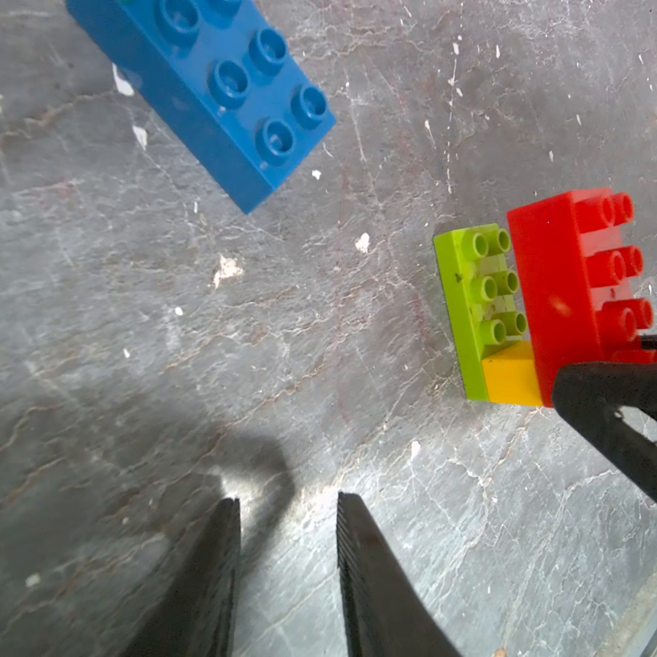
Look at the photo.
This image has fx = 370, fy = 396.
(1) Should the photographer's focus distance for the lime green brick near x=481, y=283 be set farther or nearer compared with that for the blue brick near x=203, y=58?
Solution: Farther
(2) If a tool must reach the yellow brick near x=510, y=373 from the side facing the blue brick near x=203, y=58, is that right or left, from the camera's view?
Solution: Left
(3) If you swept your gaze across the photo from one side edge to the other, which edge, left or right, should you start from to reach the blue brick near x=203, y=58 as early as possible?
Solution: Left
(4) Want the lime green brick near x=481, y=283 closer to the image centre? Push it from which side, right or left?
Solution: Right
